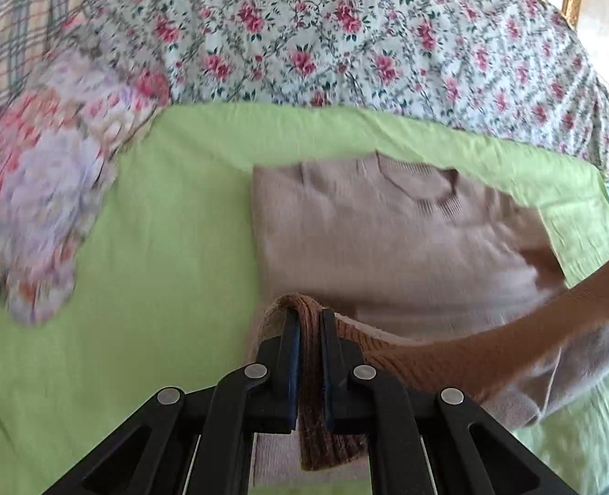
**Question:** Would you say pixel (93, 167) lies more than 50 centimetres from where the camera is?
A. No
B. Yes
**Answer:** A

**Question:** Looking at this photo, what's the depth of pixel (131, 326)?
A. 49.5 centimetres
B. 23.4 centimetres
**Answer:** B

**Question:** I want the one farther from the camera, pixel (276, 469) or pixel (225, 199).
A. pixel (276, 469)
B. pixel (225, 199)
**Answer:** B

**Question:** How far off is pixel (442, 19) from whoever took this picture?
A. 136.1 centimetres
B. 16.2 centimetres
C. 67.0 centimetres
D. 32.9 centimetres
**Answer:** D

